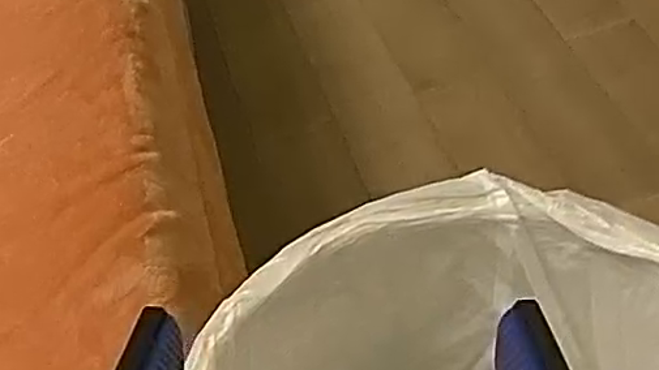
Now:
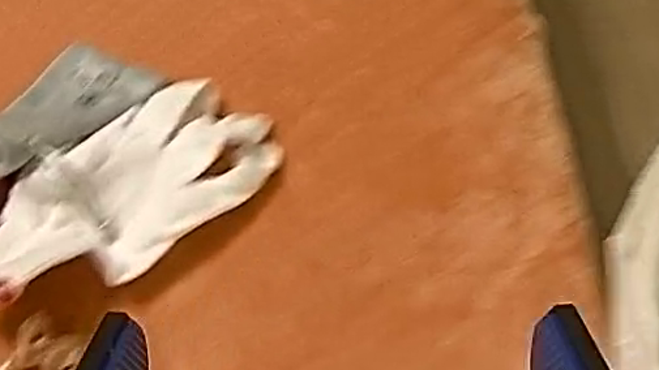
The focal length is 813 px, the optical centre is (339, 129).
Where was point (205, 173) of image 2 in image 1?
out of view
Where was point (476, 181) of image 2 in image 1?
out of view
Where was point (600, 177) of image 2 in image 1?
hidden
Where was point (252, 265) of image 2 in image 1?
out of view
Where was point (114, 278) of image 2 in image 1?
out of view
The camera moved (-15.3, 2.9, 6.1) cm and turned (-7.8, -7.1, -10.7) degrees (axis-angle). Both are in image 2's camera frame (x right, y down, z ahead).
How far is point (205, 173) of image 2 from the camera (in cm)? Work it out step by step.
In image 1: out of view, so can't triangulate
Depth ≈ 33.8 cm
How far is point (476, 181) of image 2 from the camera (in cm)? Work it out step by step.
In image 1: out of view, so can't triangulate
Depth ≈ 33.8 cm
